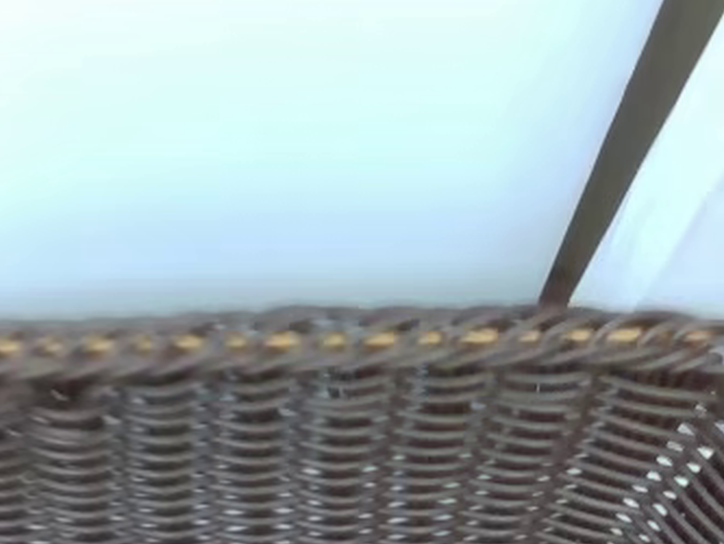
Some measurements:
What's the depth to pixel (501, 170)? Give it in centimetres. approx. 34.2 centimetres
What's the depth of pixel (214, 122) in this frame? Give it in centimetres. approx. 31.1 centimetres
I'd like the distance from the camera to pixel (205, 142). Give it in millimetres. approx. 317 millimetres
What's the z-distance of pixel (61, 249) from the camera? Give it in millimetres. approx. 345 millimetres
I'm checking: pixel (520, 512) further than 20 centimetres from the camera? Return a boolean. true
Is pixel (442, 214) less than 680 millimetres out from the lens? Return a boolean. true
